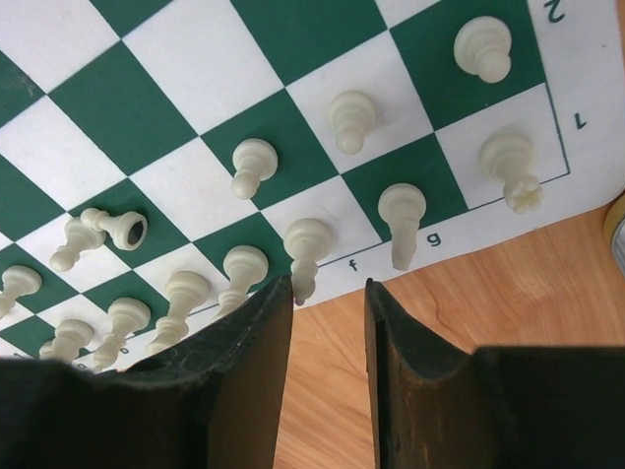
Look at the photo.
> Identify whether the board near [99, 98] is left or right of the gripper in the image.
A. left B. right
A. left
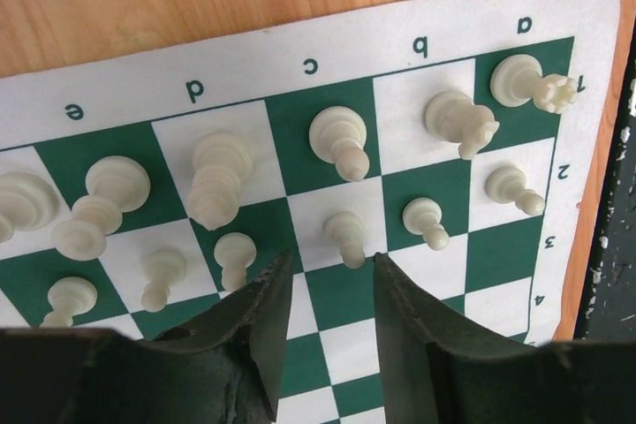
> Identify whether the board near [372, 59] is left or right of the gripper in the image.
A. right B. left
A. right
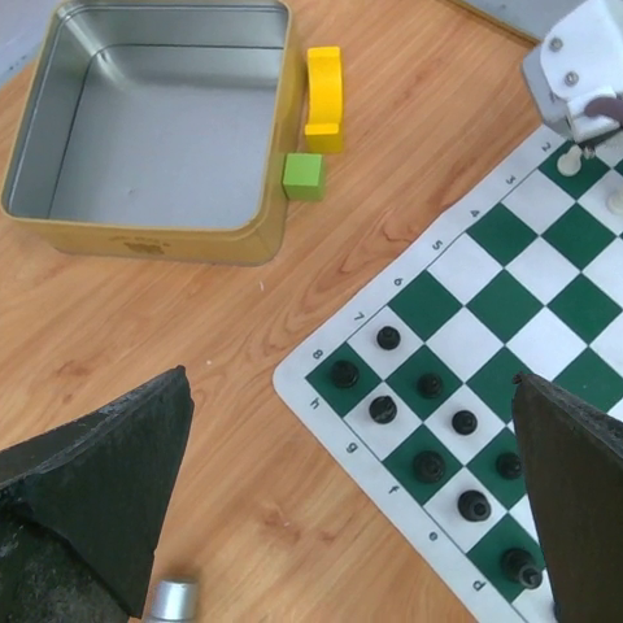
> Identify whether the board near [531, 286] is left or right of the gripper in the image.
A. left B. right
B. right
